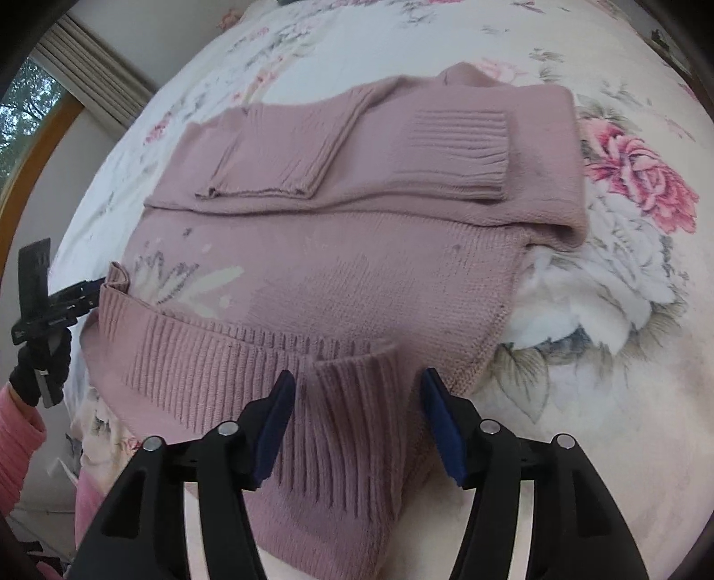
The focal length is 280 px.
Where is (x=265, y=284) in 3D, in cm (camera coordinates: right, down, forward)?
(-6.1, -1.3, 17.3)

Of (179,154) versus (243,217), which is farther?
(179,154)

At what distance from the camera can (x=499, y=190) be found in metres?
0.13

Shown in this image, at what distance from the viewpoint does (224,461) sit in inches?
2.37

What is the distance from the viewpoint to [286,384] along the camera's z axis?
113 millimetres

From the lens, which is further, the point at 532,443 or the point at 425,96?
the point at 425,96

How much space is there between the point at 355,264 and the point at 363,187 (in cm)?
5.6

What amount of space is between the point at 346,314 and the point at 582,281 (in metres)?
0.13

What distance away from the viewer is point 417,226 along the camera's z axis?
14.8cm

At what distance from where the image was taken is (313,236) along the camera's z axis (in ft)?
0.57

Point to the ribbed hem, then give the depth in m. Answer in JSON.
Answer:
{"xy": [348, 428], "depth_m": 0.118}

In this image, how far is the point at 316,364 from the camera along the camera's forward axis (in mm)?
132

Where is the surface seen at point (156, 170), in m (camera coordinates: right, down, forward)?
(-0.342, -0.228, 0.332)

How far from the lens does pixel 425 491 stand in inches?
4.10

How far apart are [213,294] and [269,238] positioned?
6.0 cm

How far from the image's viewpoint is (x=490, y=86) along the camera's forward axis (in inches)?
6.27

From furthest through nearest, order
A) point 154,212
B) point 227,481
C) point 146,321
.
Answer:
1. point 154,212
2. point 146,321
3. point 227,481

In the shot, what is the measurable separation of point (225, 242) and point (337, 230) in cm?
10.5
